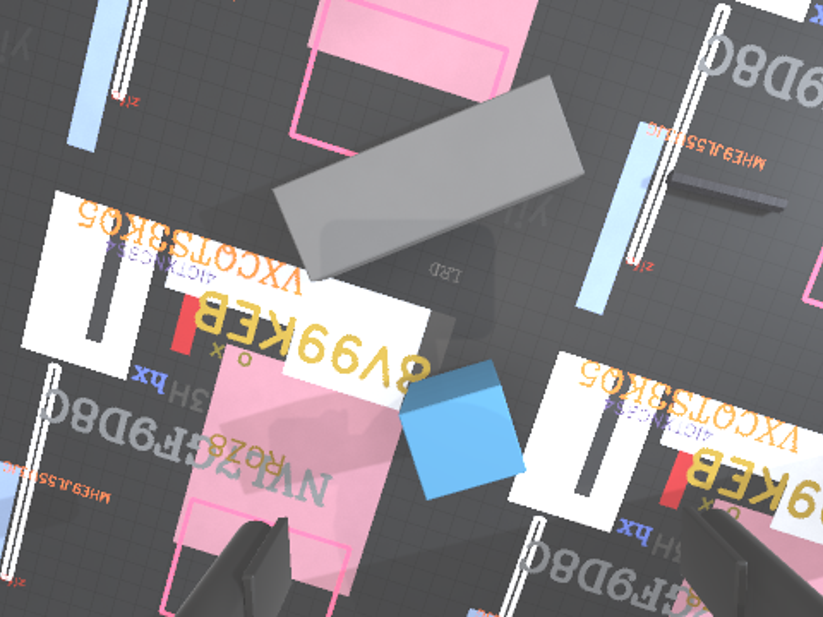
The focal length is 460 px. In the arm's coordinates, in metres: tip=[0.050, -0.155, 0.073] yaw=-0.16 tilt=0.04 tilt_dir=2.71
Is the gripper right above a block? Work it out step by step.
Block: at (460, 431)
Where the gripper would land: (473, 426)
Error right in the image ≈ -0.006 m
Error up in the image ≈ -0.002 m
Image right, in the arm's axes = (cos(yaw), sin(yaw)) = (cos(-0.16), sin(-0.16)) = (0.987, -0.159)
Image up, in the arm's axes = (-sin(yaw), cos(yaw)) = (0.159, 0.987)
Move = error right × image right + error up × image up = -0.006 × (0.987, -0.159) + (-0.002) × (0.159, 0.987) = (-0.006, -0.001) m
Goal = tip + move = (0.050, -0.155) + (-0.006, -0.001) = (0.044, -0.156) m
Distance to move = √((-0.006)² + (-0.001)²) = 0.006 m
Lined up (within 0.02 m)? 0.006 < 0.02, so yes
